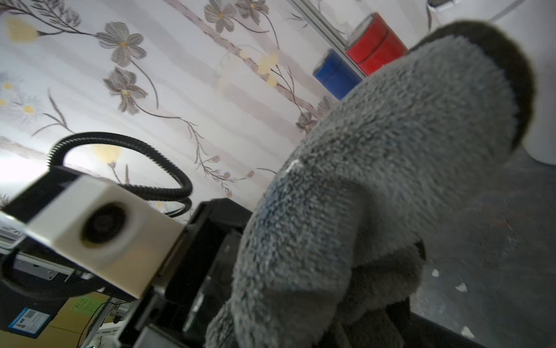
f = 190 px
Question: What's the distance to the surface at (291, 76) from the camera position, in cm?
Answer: 70.1

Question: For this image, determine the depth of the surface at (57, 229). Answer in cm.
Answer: 7.2

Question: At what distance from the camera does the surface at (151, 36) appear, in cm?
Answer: 57.5

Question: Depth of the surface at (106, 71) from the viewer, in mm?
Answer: 556

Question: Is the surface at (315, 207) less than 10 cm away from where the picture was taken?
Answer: Yes

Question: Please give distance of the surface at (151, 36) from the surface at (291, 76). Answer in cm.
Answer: 44.2

